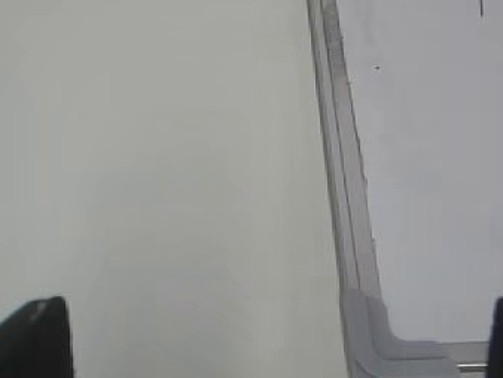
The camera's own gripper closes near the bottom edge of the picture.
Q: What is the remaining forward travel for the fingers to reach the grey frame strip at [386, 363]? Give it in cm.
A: Estimated 19.3cm.
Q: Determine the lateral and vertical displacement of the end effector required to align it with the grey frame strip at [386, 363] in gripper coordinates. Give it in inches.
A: Go 2.4in right and 5.6in down.
